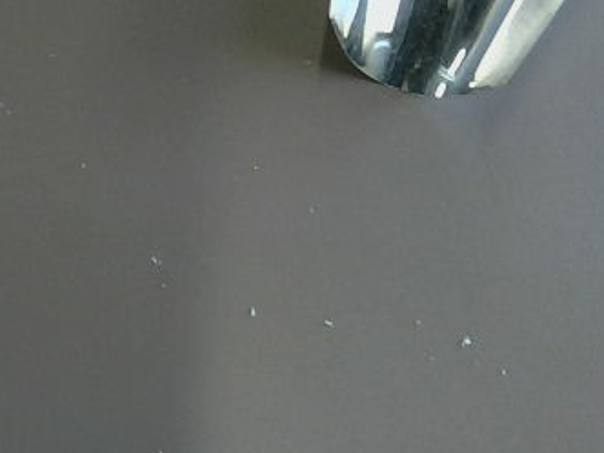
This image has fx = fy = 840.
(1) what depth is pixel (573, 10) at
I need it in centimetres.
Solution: 32.4 centimetres or so.
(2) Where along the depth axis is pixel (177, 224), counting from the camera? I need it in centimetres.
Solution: I'd say 32.3 centimetres.
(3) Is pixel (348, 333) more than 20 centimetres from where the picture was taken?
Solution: Yes
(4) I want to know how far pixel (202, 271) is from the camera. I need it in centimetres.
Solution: 32.5 centimetres from the camera.
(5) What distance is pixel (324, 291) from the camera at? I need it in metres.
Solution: Around 0.328 metres.
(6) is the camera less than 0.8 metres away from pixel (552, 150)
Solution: Yes
